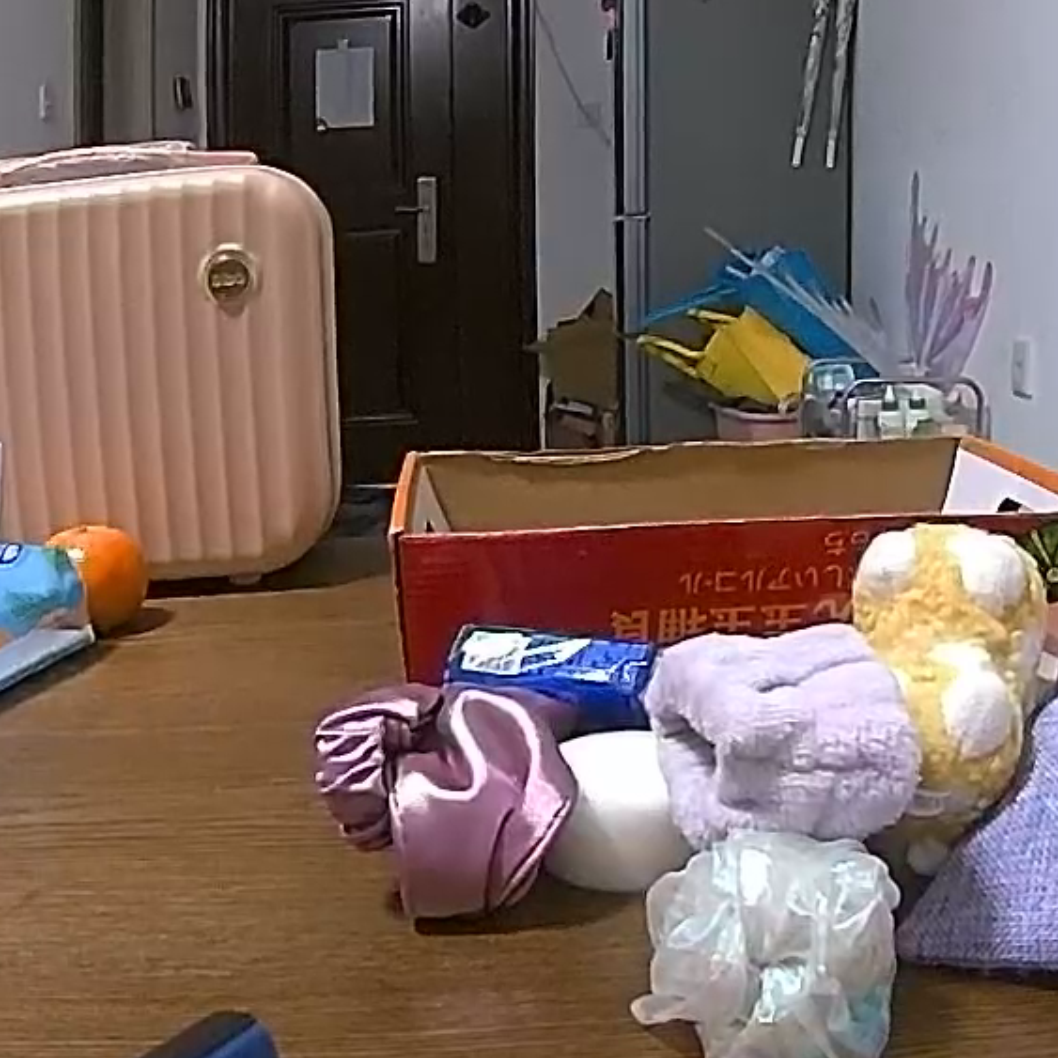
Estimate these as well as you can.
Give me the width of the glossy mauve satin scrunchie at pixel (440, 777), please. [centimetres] 6.7 centimetres
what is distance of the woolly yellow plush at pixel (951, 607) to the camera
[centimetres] 41.5 centimetres
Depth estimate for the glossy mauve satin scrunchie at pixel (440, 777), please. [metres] 0.395 metres
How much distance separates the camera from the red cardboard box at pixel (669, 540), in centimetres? 58.3 centimetres
